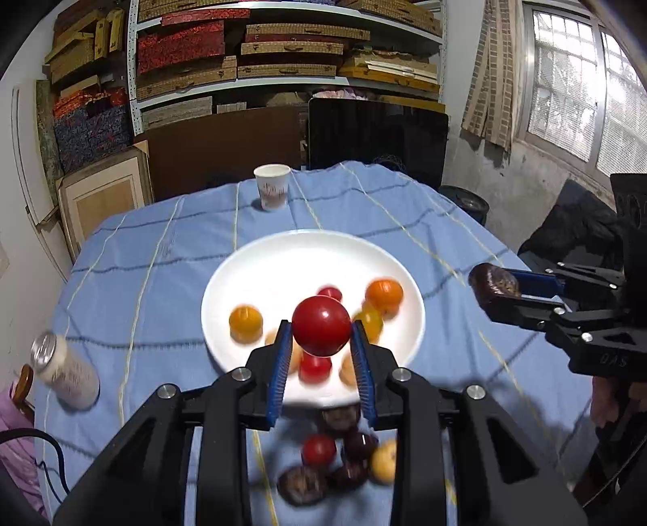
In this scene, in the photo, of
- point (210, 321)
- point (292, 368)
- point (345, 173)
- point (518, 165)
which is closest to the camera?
point (292, 368)

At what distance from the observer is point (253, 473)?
157 mm

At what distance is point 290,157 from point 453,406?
136.6cm

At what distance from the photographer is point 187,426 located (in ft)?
0.205

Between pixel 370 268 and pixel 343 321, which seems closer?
pixel 343 321

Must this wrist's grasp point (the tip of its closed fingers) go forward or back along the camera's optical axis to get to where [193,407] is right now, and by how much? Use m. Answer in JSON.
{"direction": "back", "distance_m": 0.065}

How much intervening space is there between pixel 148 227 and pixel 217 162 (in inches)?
32.56

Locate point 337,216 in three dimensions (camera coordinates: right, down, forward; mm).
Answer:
(36, -100, 485)

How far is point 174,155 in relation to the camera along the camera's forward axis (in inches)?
40.05

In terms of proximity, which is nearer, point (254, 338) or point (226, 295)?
point (254, 338)

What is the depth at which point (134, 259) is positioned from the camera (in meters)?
0.365

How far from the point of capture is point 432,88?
1205 millimetres

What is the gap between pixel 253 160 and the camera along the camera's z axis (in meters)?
1.193

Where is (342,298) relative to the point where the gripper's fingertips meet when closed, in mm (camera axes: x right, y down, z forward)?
(29, 5, 185)

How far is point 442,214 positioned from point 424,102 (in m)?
1.282

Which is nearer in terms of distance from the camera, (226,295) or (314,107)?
(226,295)

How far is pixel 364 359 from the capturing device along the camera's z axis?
9.2cm

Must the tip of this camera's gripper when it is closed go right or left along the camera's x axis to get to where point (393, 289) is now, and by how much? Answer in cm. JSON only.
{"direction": "right", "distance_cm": 8.4}

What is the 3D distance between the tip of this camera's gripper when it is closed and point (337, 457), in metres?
0.143

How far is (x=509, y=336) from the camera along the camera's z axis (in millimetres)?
265

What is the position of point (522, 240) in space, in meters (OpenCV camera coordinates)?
(1.241, -0.164, 1.143)

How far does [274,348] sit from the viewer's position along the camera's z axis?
9.8 centimetres

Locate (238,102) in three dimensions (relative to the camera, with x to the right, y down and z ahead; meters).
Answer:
(-0.430, -0.874, 1.060)

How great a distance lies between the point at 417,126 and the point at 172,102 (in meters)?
1.424

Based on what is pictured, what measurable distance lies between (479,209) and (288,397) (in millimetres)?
1523

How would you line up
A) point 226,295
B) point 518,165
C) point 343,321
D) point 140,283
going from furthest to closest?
point 518,165 > point 140,283 > point 226,295 > point 343,321

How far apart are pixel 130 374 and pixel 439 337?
14.93 inches
